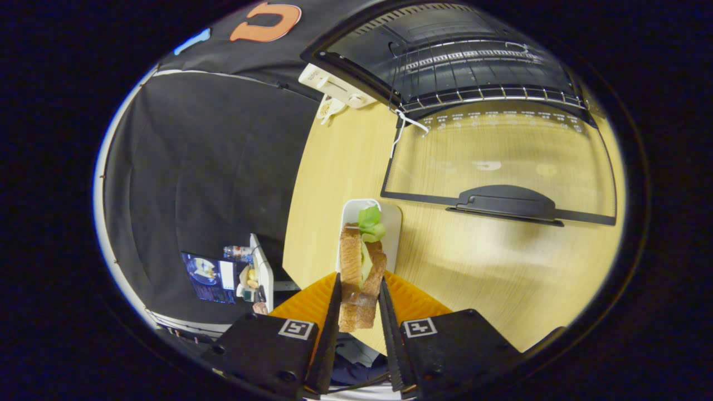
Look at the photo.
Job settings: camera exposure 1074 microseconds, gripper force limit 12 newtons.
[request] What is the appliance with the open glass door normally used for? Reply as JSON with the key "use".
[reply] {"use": "toasting or baking food"}
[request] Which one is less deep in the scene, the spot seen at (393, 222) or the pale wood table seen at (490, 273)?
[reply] The pale wood table.
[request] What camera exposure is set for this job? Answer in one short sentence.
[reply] The camera exposure is set to 1074 microseconds.
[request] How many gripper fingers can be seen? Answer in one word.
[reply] Two
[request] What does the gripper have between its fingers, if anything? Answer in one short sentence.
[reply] The gripper is holding a piece of brown bread.
